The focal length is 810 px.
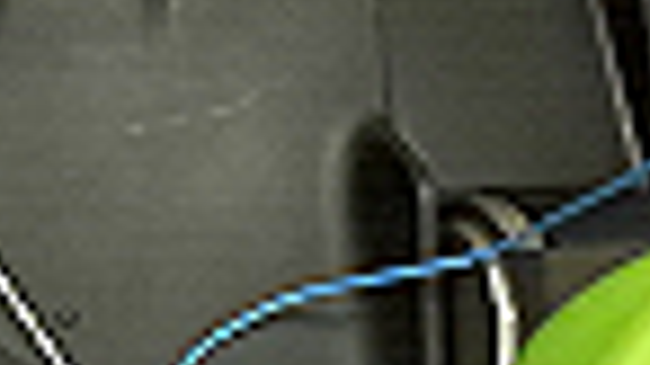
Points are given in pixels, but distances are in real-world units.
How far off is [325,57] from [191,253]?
0.135 m

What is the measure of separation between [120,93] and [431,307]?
19.3 centimetres

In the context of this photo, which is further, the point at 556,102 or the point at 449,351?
the point at 556,102

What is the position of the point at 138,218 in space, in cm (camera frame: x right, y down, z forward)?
(-9.4, 1.8, 40.5)

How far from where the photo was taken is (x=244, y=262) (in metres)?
0.413

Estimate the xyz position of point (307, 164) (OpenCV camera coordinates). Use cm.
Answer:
(-1.0, -0.9, 43.7)

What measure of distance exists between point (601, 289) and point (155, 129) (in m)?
0.325

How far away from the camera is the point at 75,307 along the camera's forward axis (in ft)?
1.267

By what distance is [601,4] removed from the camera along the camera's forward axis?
56.8 cm

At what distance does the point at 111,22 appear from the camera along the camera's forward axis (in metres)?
0.428

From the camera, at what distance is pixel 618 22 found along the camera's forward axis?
55.6cm

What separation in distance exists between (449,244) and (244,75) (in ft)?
0.475

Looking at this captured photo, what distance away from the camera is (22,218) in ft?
1.282

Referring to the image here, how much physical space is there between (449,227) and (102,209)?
172mm

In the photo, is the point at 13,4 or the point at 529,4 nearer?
the point at 13,4

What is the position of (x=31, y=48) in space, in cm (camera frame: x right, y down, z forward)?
(-15.0, -6.8, 41.2)

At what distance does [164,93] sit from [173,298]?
10.9 cm

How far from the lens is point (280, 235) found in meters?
0.422

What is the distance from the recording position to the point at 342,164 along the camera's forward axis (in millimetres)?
441

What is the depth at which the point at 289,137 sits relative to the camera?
43.8 cm

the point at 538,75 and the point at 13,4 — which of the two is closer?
the point at 13,4
